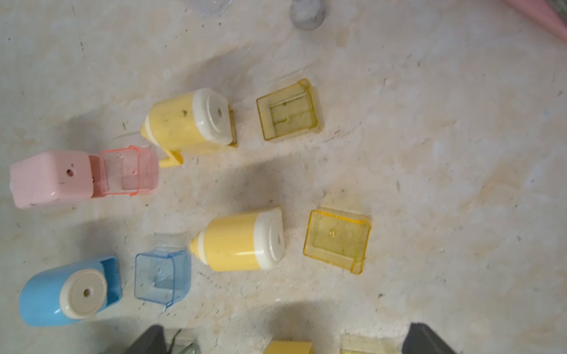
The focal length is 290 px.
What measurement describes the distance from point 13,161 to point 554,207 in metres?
0.673

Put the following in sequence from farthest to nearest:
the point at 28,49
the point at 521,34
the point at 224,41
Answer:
the point at 28,49
the point at 224,41
the point at 521,34

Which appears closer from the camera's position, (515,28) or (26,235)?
(515,28)

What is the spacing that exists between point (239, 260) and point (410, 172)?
18.2cm

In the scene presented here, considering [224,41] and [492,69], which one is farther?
[224,41]

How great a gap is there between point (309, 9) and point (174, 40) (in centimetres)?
17.7

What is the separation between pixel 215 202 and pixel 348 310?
0.602ft

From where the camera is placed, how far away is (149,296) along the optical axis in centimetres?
37.2

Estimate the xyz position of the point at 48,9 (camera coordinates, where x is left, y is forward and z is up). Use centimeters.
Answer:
(34.4, 41.3, 22.9)

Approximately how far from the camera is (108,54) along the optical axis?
1.265 feet

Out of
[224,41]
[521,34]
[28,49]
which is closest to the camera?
[521,34]

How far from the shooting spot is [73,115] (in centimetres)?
40.4

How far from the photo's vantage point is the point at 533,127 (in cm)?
25.1

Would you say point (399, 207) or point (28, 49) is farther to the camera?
point (28, 49)

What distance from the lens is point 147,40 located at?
1.206 feet

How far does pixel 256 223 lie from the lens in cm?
24.3

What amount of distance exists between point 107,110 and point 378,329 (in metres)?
0.414

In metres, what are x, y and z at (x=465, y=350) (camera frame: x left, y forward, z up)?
(-0.171, 0.271, -0.151)

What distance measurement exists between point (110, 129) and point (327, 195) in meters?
0.301

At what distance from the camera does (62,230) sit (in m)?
0.411

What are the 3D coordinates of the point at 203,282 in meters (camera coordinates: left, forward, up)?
(0.095, 0.350, -0.117)

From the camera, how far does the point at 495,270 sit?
262 millimetres

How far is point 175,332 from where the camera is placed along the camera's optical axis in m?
0.362
